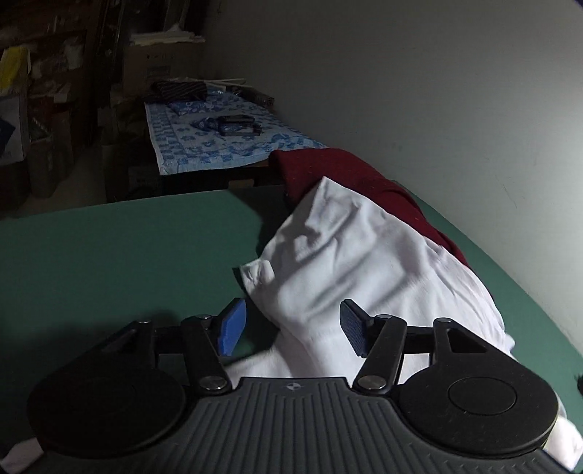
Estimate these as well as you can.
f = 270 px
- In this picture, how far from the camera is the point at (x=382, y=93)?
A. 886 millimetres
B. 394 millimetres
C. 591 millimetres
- C.
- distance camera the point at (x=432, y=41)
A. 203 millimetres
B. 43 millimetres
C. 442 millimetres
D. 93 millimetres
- C.
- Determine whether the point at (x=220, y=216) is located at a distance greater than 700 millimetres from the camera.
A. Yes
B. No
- B.
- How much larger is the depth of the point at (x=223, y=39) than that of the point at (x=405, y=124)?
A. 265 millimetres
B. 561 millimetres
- B.
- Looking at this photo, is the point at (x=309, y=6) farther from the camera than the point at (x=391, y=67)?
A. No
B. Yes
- B.
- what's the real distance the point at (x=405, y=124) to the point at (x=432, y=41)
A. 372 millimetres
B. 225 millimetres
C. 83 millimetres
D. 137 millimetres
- B.
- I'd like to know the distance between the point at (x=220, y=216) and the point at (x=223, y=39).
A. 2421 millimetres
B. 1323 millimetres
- B.
